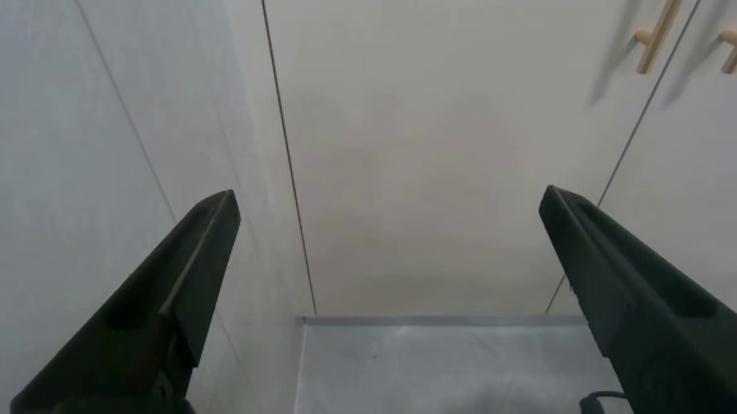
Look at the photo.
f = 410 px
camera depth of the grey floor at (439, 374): 717 mm
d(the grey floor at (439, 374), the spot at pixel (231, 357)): 442 mm
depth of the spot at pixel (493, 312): 719 mm
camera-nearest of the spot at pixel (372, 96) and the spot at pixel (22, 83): the spot at pixel (22, 83)
